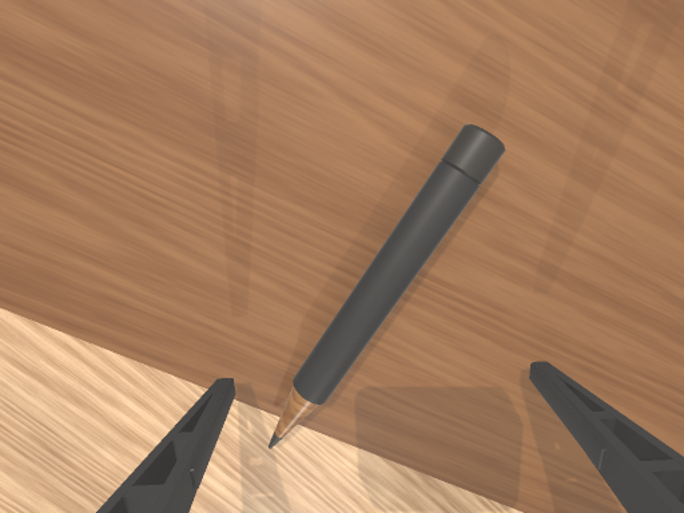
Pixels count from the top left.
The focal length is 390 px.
[request] Estimate how far from the lens pixel [127, 122] is. Report lengths in cm.
[reply] About 12.7 cm
[request] Estimate the distance that separates the marker near [392, 271] and pixel [392, 341]. Report lengths in cm.
[reply] About 3.7 cm
[request] Please compute the straight-line distance between pixel [127, 122] and pixel [655, 211]. Report lengths in cm.
[reply] About 18.4 cm
[request] Tell me how far into the scene the marker near [392, 271] sits, measured from the camera. Report lengths in cm.
[reply] About 12.7 cm
